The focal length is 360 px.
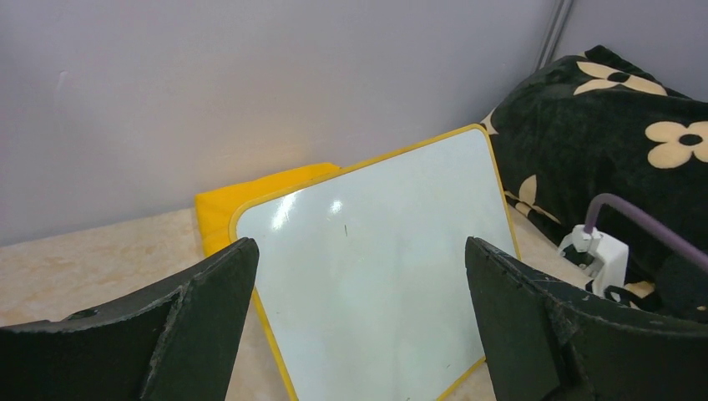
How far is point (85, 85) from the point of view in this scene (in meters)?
0.505

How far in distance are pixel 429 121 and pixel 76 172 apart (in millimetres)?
679

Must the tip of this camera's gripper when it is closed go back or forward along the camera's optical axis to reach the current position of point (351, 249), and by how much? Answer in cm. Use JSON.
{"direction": "forward", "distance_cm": 19.6}

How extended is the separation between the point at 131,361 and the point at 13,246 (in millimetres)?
708

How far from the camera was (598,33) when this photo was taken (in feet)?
2.502

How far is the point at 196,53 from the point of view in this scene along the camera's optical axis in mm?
543

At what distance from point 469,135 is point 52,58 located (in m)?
0.554

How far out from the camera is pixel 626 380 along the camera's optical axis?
60mm

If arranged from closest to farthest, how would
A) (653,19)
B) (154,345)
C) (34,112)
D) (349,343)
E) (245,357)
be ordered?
(154,345) < (349,343) < (245,357) < (34,112) < (653,19)

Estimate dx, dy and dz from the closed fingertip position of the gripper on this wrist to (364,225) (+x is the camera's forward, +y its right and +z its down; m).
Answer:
(0.205, 0.004, 0.005)

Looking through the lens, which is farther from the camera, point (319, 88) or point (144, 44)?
point (319, 88)

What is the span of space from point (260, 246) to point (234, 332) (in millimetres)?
179

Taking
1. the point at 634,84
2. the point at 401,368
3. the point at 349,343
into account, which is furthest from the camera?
the point at 634,84

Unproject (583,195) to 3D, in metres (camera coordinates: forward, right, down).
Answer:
(0.601, 0.375, -0.008)

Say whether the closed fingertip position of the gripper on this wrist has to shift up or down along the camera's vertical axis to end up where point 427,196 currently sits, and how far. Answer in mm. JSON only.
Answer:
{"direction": "up", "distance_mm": 24}

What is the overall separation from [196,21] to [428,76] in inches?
17.78

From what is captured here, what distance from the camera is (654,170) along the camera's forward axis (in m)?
0.530

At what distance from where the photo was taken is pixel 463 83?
0.813 meters

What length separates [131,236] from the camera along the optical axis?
59.8cm

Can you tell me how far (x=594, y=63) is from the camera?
27.56 inches

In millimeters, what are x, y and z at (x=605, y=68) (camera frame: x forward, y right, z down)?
(683, 471, -254)

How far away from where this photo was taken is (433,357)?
0.397 m

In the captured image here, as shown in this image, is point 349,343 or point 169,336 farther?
point 349,343

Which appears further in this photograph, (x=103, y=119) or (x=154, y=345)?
(x=103, y=119)

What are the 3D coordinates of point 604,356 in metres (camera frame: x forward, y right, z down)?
(0.065, 0.044, 0.028)

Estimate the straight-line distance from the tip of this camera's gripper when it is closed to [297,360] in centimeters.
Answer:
20.7

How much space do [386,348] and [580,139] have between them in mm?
495
